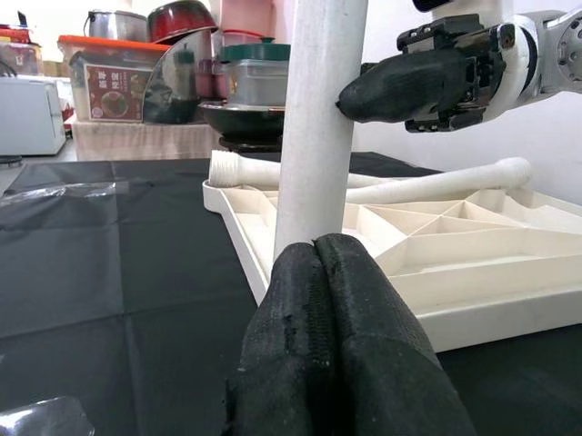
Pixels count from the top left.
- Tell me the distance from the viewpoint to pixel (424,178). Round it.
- Roughly 0.54 m from the viewpoint.
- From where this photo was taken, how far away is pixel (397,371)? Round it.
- 0.06 m.
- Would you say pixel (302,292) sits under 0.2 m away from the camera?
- yes
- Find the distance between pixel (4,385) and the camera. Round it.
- That's 0.22 m.
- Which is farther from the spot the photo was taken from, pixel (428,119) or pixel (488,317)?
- Pixel (488,317) is farther.
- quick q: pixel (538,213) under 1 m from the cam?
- yes
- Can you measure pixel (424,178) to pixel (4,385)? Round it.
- It's about 0.51 m.
